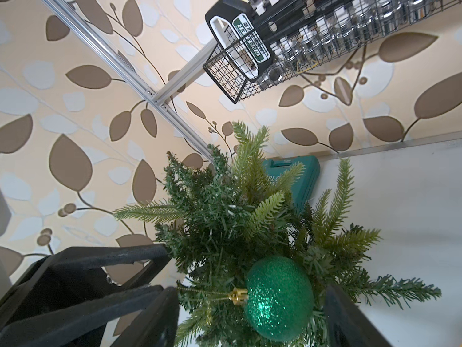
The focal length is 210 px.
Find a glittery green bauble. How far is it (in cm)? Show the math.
Pixel: (280, 305)
Edge pixels: (248, 297), (313, 300)
Size in the image = sqrt((313 - 248)^2 + (300 - 297)^2) = 65 px
Physical size ≈ 4.8 cm
Depth = focal length * physical size / size in the image = 210 * 4.8 / 65 = 15.5 cm
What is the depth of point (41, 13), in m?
0.572
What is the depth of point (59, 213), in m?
0.573
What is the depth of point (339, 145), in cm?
60.1
